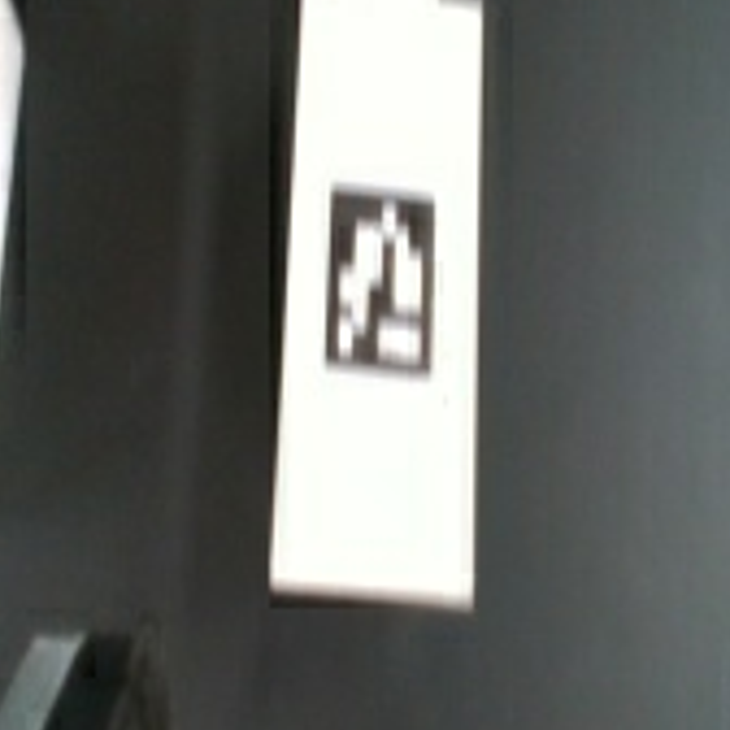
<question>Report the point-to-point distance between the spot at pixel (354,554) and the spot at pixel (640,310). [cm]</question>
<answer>Close to 8.4cm.</answer>
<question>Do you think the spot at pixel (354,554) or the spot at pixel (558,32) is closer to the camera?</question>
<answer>The spot at pixel (354,554), it seems.</answer>
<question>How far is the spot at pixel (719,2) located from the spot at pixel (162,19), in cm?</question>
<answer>It's about 14.0cm.</answer>
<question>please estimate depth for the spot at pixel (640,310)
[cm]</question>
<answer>Depth: 16.1cm.</answer>
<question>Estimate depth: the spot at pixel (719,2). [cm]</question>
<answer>About 17.0cm from the camera.</answer>
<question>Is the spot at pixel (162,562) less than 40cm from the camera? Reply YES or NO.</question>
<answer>YES</answer>
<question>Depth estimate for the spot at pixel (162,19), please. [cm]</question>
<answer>Somewhere near 17.0cm.</answer>
